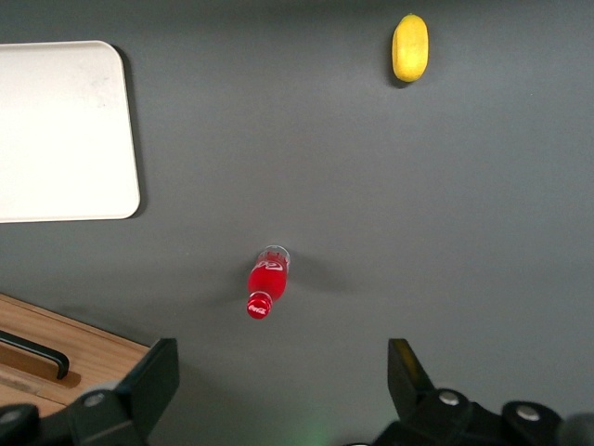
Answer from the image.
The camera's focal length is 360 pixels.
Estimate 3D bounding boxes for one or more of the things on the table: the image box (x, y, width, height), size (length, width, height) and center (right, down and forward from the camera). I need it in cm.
- red soda bottle: [247, 245, 43, 74], [4.8, 4.0, 18.8], [-3.8, 7.2, 51.2] cm

